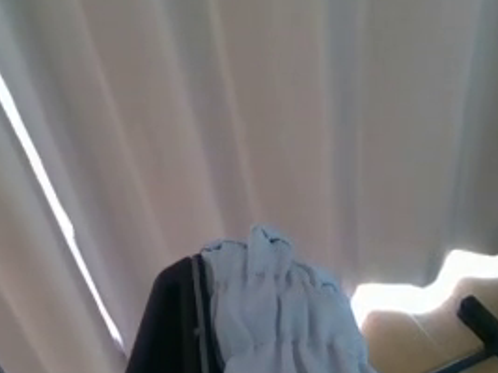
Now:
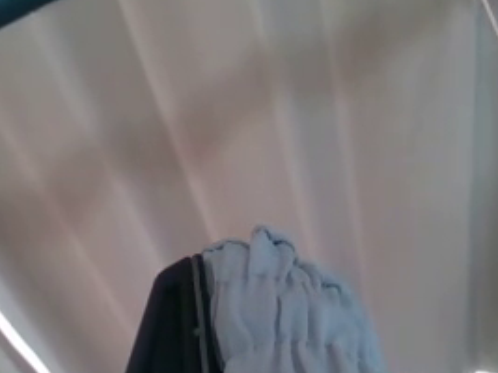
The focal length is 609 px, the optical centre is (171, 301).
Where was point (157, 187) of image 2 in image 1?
out of view
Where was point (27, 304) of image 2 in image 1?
[12, 27]
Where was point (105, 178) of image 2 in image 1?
out of view
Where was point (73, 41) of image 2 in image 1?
out of view
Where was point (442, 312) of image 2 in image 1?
[432, 150]
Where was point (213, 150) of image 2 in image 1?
out of view
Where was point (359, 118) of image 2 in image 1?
out of view
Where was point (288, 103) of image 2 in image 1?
out of view
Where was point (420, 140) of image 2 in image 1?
out of view
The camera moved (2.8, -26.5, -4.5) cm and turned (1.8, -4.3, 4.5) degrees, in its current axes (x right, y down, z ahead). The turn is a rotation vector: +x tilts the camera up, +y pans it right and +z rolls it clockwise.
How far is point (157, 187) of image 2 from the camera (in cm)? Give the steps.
In image 1: out of view, so can't triangulate
Depth ~ 68.7 cm
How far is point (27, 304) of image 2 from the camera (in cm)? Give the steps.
In image 1: (12, 27)
Lens distortion: small
Corrected for the turn = (12, 27) rotated by (-1.8, 4.3, -4.5) degrees = (42, 65)
Parallax in y = 65 - 304 = -239 px
Pixels from centre = 65 - 301 = -236 px
Depth = (focal length * move down - pixels from centre * move ahead) / parallax = (609 * (-26.5) - (-236) * (-4.5)) / (-239) = (-16138.5 - 1062) / (-239) = -17200.5 / (-239) = 72.0 cm
